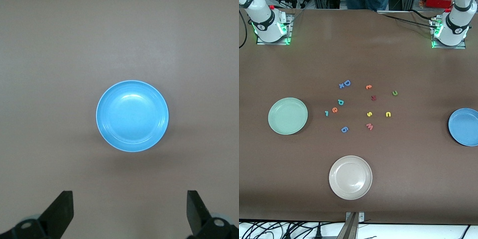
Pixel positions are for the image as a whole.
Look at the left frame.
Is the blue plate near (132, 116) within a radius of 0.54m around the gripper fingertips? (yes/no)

Yes.

